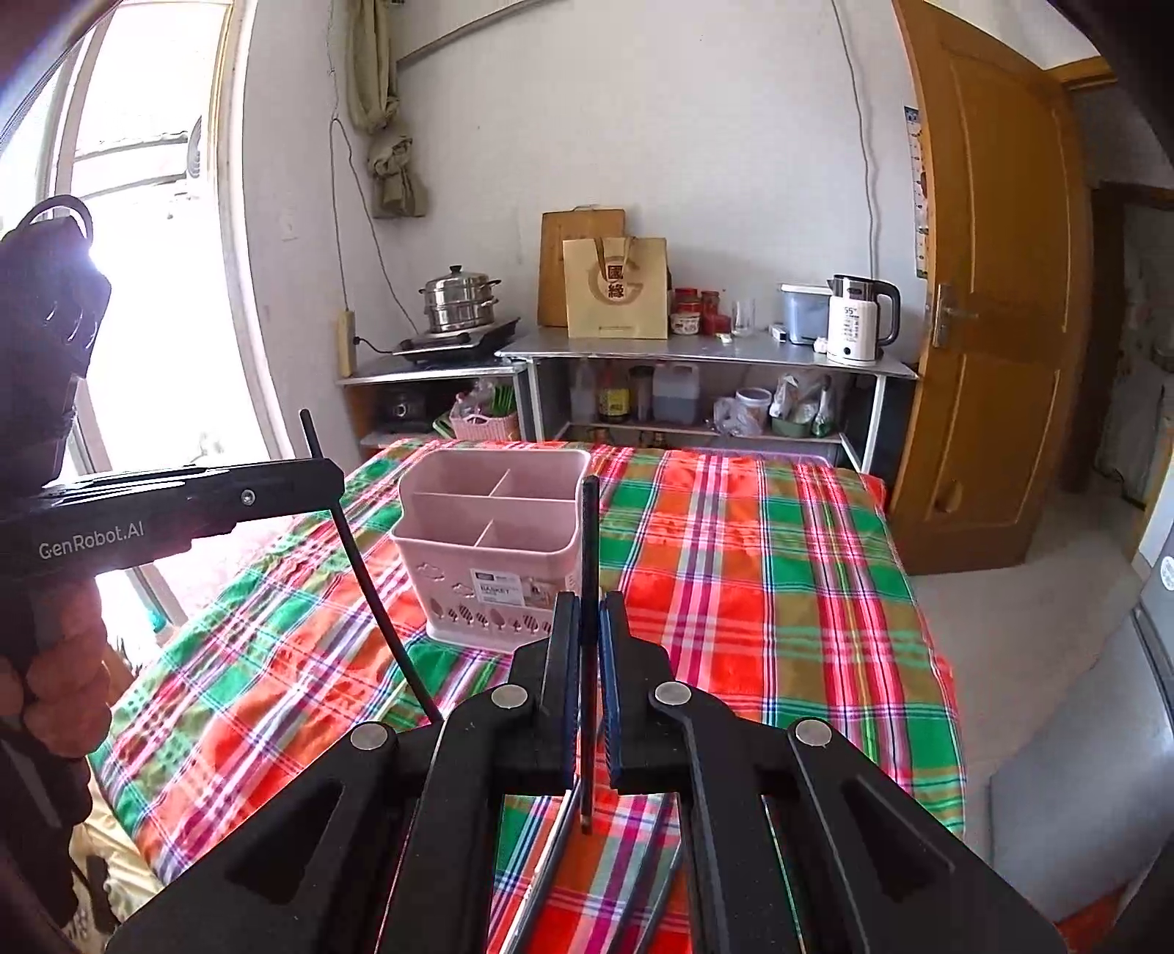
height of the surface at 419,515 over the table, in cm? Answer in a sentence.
It's 9.9 centimeters up.
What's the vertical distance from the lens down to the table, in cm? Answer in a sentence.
It's 29.1 centimeters up.
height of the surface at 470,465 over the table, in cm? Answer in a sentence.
It's 12.1 centimeters up.
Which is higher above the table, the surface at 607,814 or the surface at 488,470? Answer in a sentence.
It's the surface at 488,470.
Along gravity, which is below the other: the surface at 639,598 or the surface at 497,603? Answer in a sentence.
The surface at 639,598 is lower.
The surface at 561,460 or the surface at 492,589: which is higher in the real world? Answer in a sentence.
It's the surface at 561,460.
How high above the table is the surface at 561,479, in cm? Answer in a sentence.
It's 11.2 centimeters up.
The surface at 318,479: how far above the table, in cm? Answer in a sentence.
It's 23.3 centimeters up.
